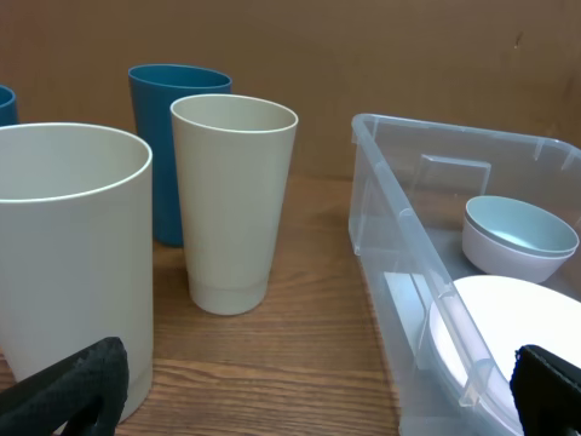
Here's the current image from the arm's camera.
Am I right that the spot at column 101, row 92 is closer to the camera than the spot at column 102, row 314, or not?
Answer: nope
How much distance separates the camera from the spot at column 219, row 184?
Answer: I'd estimate 268 millimeters.
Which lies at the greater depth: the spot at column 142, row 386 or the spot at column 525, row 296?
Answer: I think the spot at column 525, row 296.
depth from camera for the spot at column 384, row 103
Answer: Approximately 562 millimeters.
